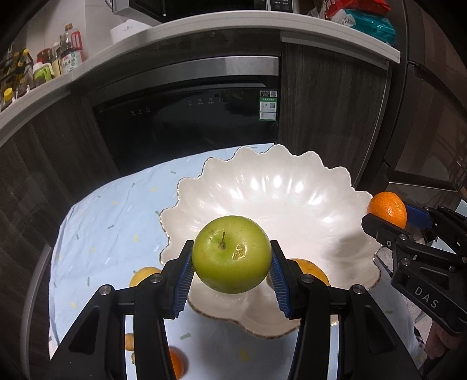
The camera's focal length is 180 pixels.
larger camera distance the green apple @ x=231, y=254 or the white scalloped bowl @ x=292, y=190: The white scalloped bowl.
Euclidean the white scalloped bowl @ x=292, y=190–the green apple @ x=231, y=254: 23.3 centimeters.
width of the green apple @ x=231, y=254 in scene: 4.5 centimeters.
